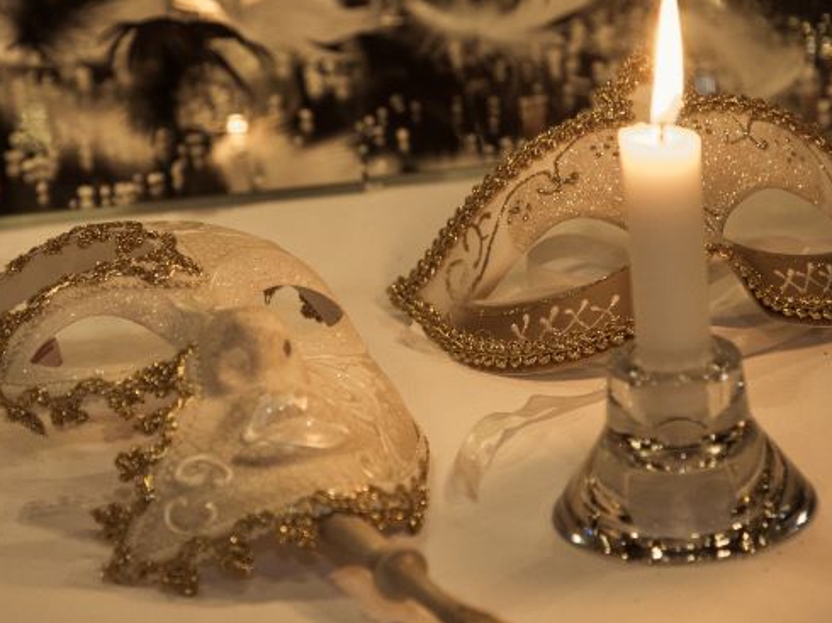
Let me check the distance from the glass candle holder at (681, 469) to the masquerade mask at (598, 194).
6.3 inches.
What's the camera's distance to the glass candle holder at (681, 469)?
37.2 inches.
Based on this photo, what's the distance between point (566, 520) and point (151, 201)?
12.8 inches.
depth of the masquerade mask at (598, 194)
42.6 inches.
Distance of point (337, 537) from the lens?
37.0 inches.
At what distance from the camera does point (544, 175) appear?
42.4 inches.
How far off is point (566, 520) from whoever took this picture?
38.2 inches.
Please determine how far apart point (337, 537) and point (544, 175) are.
7.3 inches.
